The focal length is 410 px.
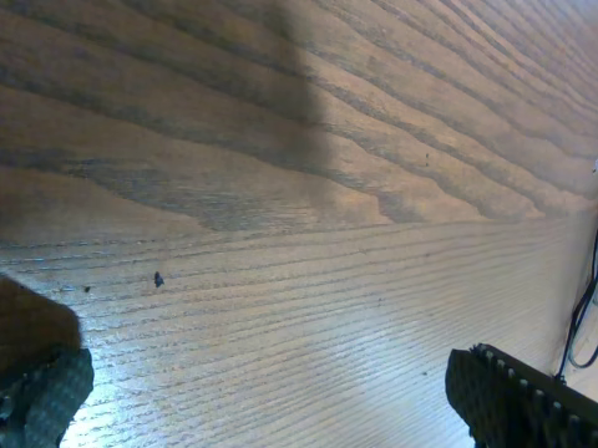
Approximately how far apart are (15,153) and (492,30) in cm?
20.4

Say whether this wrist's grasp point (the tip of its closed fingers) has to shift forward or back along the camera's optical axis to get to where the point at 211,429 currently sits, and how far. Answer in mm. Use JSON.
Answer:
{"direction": "forward", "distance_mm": 37}

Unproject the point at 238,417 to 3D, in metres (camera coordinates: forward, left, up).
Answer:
(0.140, 0.021, -0.068)

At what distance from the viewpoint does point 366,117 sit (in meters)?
0.148

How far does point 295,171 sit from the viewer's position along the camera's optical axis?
130mm

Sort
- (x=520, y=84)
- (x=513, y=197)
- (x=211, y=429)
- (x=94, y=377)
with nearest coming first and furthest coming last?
(x=94, y=377) → (x=211, y=429) → (x=520, y=84) → (x=513, y=197)

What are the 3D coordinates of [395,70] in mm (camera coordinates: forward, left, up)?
(153, -35, 57)

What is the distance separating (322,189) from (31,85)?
90mm

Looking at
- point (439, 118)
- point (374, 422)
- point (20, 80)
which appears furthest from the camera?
point (374, 422)

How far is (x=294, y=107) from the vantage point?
124mm

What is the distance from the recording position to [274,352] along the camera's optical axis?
0.144m

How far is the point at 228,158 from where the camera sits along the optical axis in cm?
11.2

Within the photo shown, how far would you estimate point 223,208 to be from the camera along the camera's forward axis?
115 mm

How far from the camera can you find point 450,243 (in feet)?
0.714

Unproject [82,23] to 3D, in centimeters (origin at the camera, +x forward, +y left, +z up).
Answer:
(8.0, 4.5, 4.1)

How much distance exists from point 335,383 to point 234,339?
2.64 inches

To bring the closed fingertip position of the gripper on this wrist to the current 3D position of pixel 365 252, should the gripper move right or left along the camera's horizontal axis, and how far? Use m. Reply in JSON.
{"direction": "right", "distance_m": 0.035}

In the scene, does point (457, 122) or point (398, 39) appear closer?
point (398, 39)

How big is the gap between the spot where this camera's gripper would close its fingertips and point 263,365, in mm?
50

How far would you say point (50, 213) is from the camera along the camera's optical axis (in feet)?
0.274

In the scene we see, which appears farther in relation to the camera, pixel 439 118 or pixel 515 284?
pixel 515 284

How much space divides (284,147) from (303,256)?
0.131 feet

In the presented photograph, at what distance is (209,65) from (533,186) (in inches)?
10.07

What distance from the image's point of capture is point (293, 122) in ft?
0.409

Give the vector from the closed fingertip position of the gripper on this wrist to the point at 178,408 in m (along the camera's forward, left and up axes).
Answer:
(0.025, 0.029, -0.023)

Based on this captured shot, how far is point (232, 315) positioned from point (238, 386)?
28 millimetres

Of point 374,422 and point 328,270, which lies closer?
point 328,270
